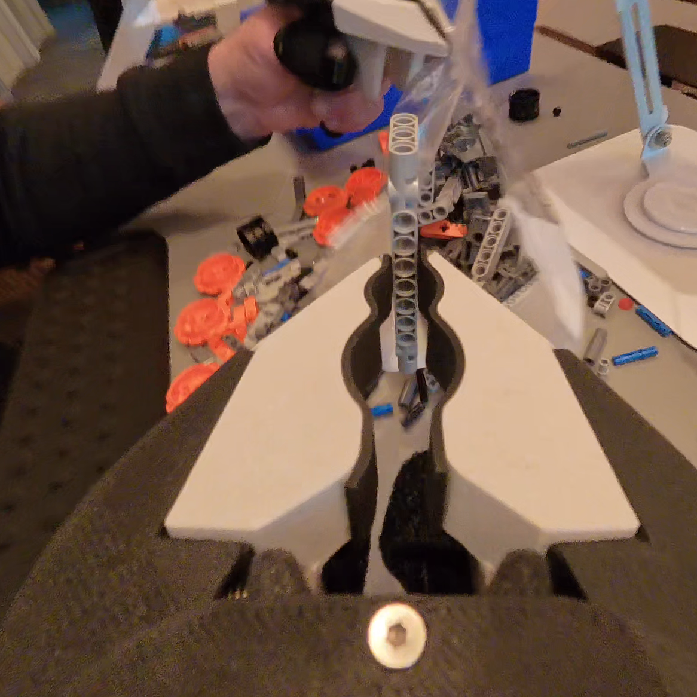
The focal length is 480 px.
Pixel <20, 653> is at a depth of 0.06m.
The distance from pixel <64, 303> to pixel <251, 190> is 0.19m.
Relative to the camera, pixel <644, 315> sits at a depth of 0.26m.
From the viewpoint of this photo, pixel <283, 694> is 0.05m away.
